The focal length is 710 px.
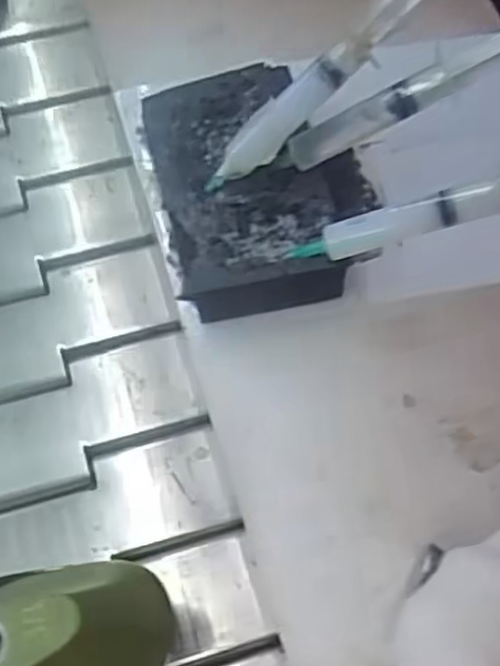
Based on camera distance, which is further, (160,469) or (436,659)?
(160,469)

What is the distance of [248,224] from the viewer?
36.3 cm

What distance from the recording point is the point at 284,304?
37.8 centimetres

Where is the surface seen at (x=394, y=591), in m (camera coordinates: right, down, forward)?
(0.065, 0.116, 0.308)

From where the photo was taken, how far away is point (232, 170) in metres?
0.369

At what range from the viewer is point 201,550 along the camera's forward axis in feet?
1.211

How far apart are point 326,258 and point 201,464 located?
0.134 metres

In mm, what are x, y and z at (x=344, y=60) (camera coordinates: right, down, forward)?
(44, -125, 346)

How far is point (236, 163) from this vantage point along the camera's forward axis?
36.6 centimetres

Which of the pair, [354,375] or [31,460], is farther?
[31,460]

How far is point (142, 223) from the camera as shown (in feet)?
1.548

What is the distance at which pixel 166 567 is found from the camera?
367mm

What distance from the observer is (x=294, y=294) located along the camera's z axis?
377 millimetres

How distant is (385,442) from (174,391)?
0.133m

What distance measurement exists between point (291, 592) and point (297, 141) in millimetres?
218

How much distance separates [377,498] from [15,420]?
0.699 ft

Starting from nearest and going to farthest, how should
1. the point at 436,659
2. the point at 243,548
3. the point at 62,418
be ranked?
1. the point at 436,659
2. the point at 243,548
3. the point at 62,418

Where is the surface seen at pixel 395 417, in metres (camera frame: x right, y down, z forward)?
(0.073, 0.042, 0.350)

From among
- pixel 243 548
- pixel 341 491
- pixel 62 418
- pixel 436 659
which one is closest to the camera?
pixel 436 659

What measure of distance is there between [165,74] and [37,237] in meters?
0.136

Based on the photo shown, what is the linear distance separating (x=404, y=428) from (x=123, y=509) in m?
0.157

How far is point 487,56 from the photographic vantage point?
0.336m

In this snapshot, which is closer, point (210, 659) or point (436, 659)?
point (436, 659)
